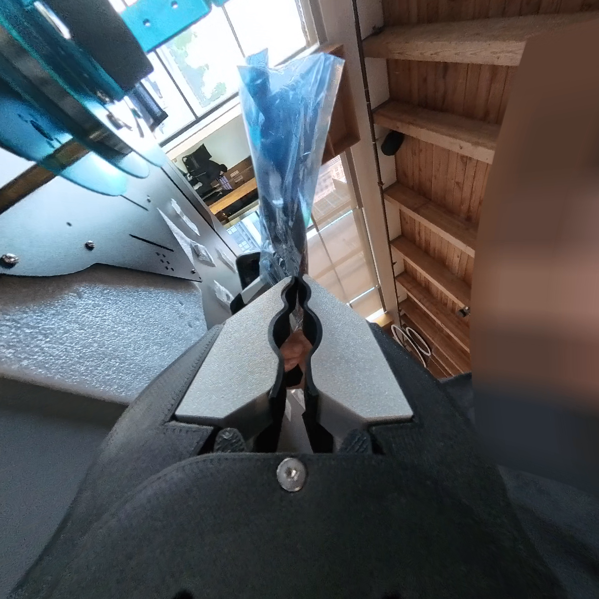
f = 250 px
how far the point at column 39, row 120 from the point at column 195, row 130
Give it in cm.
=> around 346.8 cm
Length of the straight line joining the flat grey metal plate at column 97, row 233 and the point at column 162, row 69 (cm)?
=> around 359.3 cm
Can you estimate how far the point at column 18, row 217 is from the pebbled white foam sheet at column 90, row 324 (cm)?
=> around 6.1 cm
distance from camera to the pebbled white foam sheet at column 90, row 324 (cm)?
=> around 13.4 cm
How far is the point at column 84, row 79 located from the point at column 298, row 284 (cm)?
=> around 12.0 cm
